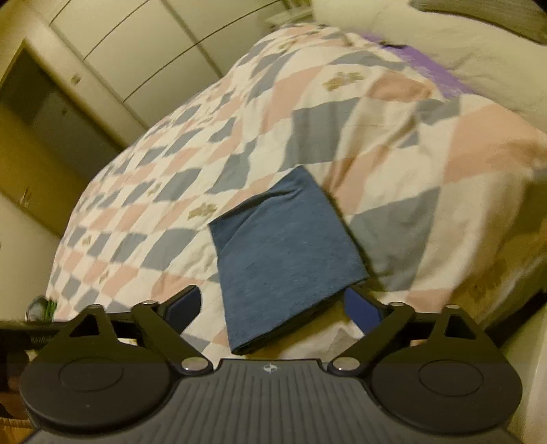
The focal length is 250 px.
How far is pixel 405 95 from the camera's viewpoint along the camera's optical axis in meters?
0.365

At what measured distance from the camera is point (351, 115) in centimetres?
39.7

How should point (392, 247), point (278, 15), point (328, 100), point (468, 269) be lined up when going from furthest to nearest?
point (278, 15)
point (328, 100)
point (392, 247)
point (468, 269)

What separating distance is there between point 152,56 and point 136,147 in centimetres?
106.7

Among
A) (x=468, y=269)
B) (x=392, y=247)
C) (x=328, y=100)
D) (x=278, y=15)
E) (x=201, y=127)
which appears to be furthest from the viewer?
(x=278, y=15)

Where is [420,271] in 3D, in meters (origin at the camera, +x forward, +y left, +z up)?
(0.294, -0.198, -0.049)

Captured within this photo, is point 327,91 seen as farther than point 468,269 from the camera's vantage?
Yes

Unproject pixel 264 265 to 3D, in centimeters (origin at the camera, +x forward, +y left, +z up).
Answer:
(40.4, 0.9, -5.1)

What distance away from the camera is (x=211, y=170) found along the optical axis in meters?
0.739

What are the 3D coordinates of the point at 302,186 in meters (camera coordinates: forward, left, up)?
(0.418, -0.054, 0.077)

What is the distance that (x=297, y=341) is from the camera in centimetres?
35.3

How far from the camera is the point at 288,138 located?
50.2 cm

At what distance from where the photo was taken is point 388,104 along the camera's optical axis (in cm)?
37.2

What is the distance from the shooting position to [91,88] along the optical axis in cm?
168.5

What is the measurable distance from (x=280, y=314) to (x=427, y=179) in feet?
0.898

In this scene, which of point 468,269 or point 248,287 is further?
point 248,287

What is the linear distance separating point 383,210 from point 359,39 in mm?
651

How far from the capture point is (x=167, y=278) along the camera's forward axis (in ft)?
1.937

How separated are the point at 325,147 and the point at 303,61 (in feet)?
0.790

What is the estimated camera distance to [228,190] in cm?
64.6

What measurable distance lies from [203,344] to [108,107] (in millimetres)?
2494

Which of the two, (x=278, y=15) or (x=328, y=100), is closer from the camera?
(x=328, y=100)

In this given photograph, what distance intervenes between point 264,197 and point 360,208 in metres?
0.170
